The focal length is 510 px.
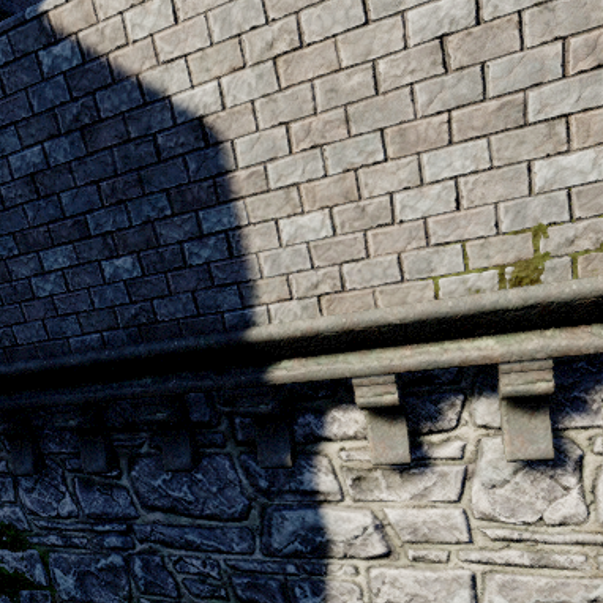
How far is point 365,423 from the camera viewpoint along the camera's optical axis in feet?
13.9

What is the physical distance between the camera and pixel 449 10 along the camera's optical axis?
10.2 feet

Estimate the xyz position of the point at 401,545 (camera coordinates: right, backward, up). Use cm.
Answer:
(90, -438, -221)

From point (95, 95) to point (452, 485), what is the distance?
4.05 meters

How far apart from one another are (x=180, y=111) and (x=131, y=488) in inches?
146

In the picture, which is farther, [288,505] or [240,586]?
[240,586]

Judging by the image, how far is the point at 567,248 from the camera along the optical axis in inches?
125

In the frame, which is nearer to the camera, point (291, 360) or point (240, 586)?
point (291, 360)

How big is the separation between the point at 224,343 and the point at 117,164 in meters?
1.52

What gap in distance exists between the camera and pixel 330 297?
357 centimetres

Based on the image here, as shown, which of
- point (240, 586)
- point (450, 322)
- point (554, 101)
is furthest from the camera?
point (240, 586)

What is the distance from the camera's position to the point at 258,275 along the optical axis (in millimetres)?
3670

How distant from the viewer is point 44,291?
4.17 m

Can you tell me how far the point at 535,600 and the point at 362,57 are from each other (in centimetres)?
438

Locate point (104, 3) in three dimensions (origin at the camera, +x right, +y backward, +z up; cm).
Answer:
(-132, -355, 193)

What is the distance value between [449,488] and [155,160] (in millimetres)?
3456

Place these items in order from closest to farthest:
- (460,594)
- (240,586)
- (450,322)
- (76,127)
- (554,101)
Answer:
(554,101) < (450,322) < (76,127) < (460,594) < (240,586)

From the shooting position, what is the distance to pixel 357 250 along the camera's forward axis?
3466 mm

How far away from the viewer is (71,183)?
3889mm

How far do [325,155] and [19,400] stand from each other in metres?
3.64

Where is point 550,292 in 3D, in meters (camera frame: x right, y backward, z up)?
(1.45, -3.18, 0.02)

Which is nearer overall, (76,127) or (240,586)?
(76,127)

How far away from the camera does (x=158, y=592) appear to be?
528cm
